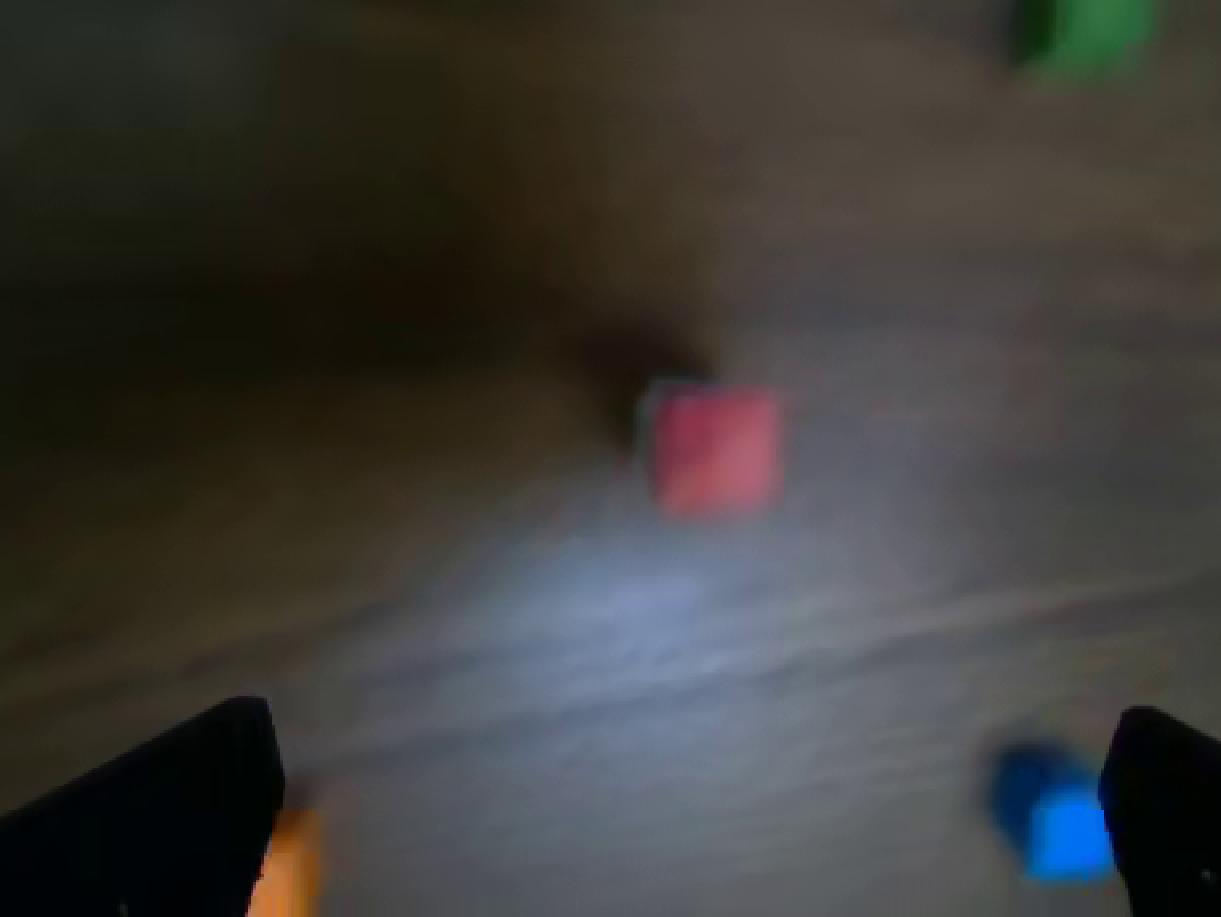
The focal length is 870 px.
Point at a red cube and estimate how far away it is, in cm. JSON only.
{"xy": [718, 449], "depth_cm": 21.9}
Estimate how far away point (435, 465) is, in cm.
24.2
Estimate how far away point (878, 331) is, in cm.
25.8
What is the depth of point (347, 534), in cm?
24.0
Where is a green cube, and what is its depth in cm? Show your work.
Pixel: (1091, 11)
Edges: (1009, 17), (1158, 17)
Apparent size = 1158 − 1009 = 149 px
Actual size ≈ 4.0 cm
Depth = focal length × actual size / apparent size = 870 × 4.0 / 149 = 23.4 cm
